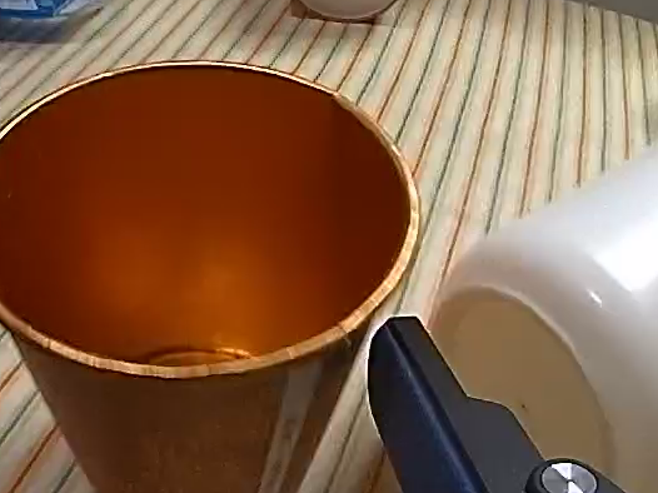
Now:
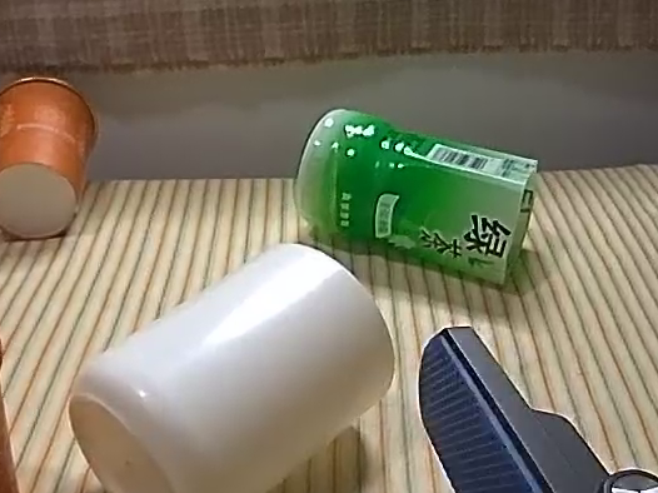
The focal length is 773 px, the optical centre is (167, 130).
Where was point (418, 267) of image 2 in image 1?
out of view
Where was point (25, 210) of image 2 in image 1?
out of view
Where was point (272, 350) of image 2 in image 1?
out of view
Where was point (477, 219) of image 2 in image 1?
out of view
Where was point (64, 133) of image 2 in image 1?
out of view
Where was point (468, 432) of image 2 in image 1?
on the gripper
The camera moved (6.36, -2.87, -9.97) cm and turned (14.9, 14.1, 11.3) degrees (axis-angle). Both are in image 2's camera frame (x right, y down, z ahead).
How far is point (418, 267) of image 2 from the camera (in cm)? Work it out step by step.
Same point in image 1: out of view, so can't triangulate
Depth: about 37.4 cm
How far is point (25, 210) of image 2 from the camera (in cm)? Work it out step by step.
Same point in image 1: out of view, so can't triangulate
Depth: about 41.7 cm
